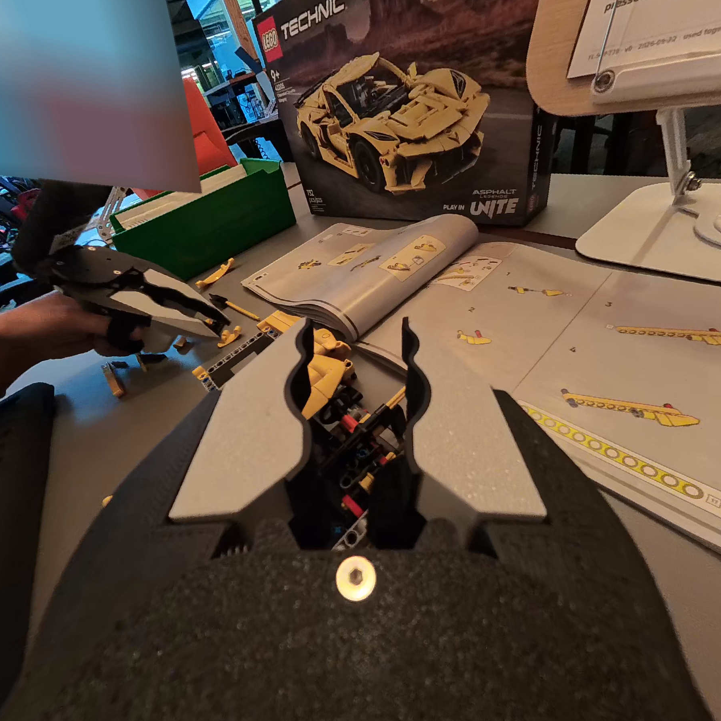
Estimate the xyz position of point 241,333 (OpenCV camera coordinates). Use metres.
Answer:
(-0.136, -0.032, 0.374)

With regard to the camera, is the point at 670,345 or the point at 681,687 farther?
the point at 670,345

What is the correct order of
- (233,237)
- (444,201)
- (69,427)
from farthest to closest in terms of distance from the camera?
(233,237) → (444,201) → (69,427)

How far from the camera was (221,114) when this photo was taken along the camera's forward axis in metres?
4.176

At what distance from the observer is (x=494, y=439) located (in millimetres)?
78

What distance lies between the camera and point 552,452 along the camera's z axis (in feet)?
0.244

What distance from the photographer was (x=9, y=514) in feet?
0.801

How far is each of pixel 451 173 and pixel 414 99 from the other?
0.286 feet

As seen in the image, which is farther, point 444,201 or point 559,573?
point 444,201

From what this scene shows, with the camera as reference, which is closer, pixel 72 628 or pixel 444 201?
pixel 72 628

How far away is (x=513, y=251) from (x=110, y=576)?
35.7cm

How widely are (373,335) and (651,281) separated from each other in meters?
0.226

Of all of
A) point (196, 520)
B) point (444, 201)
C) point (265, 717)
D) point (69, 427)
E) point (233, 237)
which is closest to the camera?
point (265, 717)

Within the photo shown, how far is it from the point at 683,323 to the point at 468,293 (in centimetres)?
14.7

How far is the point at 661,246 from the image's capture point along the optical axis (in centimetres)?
27.6

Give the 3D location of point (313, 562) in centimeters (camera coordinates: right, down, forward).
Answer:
(-0.7, 3.2, 5.2)

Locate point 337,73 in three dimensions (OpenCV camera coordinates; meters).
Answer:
(-0.027, -0.357, 0.395)

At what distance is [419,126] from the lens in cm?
37.0

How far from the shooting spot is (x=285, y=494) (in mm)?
69

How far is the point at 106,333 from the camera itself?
1.053 ft

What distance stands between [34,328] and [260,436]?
14.35 inches

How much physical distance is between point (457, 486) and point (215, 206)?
0.565 meters

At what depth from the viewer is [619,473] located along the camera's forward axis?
167 mm
